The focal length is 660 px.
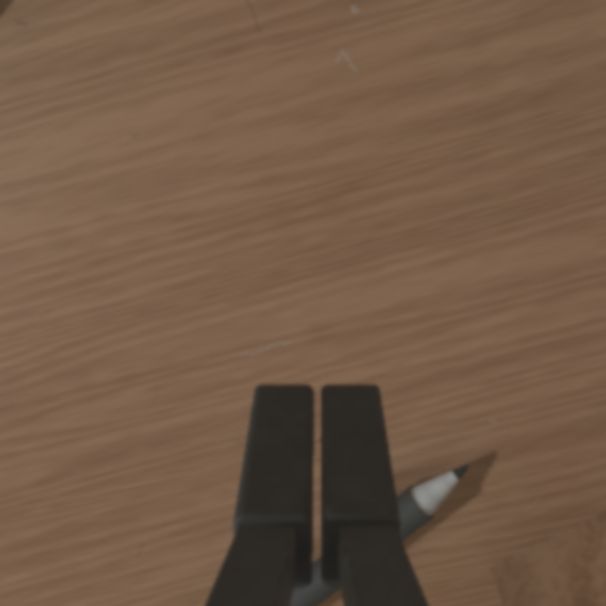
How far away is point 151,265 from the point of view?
158mm

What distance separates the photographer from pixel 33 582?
0.649 feet

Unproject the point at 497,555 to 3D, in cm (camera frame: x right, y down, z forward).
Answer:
(5.8, 7.5, 19.4)

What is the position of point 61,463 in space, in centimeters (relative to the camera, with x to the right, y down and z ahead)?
(-6.5, 4.3, 18.1)

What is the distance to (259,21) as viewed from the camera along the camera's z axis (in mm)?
137

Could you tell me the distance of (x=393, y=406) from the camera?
17.4 centimetres

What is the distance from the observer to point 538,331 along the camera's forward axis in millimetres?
165

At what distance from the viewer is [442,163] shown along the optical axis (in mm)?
148

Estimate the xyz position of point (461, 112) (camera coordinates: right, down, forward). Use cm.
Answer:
(3.5, -4.2, 14.4)

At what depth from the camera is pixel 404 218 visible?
0.153m

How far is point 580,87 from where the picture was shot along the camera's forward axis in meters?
0.142

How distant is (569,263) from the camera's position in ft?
0.517
